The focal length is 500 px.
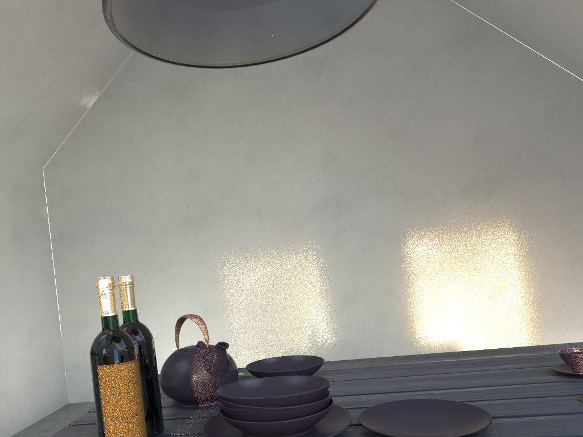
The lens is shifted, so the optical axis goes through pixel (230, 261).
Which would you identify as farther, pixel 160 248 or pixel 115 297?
pixel 160 248

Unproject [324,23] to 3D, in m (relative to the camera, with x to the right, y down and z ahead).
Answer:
(0.17, -0.43, 0.89)

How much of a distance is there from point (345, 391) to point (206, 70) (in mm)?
4103

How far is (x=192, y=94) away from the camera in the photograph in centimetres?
475

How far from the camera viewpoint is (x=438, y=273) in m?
4.37

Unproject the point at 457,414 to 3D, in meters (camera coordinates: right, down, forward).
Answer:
(0.43, 0.29, 0.95)

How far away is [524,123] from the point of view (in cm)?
426

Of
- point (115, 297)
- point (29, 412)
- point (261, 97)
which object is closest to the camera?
point (115, 297)

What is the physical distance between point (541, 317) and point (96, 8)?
4484 millimetres

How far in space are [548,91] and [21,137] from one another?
457 centimetres

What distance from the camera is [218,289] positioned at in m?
4.70

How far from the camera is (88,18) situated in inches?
159

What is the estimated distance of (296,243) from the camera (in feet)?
15.0

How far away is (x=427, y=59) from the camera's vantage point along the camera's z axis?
4.39 metres

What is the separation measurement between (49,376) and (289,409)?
14.0 feet

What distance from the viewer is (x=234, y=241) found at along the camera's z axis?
468 centimetres

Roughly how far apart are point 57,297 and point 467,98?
13.9ft

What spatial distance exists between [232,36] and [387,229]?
12.4ft

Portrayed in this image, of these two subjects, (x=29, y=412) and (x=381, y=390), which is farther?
(x=29, y=412)

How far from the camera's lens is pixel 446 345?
4.36 metres

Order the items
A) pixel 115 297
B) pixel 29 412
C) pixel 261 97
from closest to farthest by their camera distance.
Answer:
pixel 115 297
pixel 29 412
pixel 261 97

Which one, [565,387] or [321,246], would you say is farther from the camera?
[321,246]

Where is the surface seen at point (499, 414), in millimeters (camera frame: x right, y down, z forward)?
(518, 298, 965)
